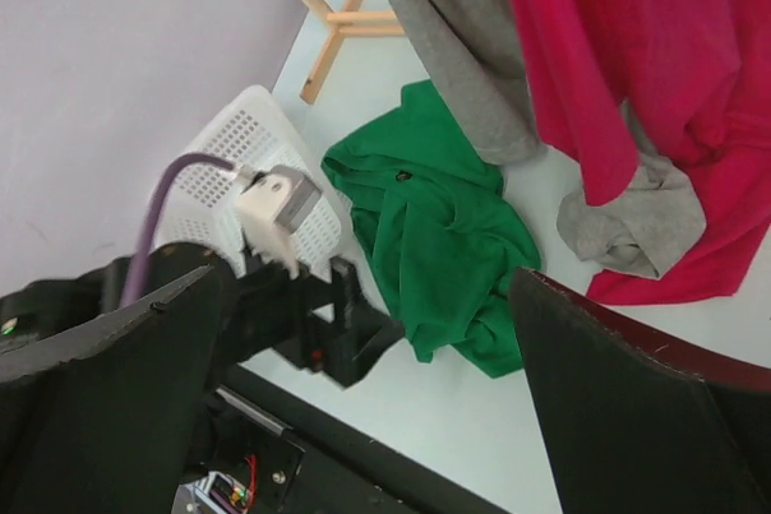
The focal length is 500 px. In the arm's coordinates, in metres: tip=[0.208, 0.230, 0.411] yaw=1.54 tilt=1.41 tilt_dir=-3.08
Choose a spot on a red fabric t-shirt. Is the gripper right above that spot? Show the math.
Red fabric t-shirt: pixel (641, 7)
Where the gripper would land: (606, 416)
Offset right in the picture ≈ 0.106 m
Offset up in the picture ≈ 0.187 m
Picture right, in the arm's axes = (cos(yaw), sin(yaw)) = (cos(1.54), sin(1.54)) = (0.031, 1.000)
Picture up, in the arm's axes = (-sin(yaw), cos(yaw)) = (-1.000, 0.031)
Move = offset right * picture right + offset up * picture up = 0.106 * (0.031, 1.000) + 0.187 * (-1.000, 0.031) = (-0.184, 0.112) m
Goal = tip + move = (0.208, 0.230) + (-0.184, 0.112) = (0.024, 0.342) m
Distance to move = sqrt((-0.184)^2 + 0.112^2) = 0.215 m
Lined up (within 0.02 m)? 0.215 >= 0.02, so no
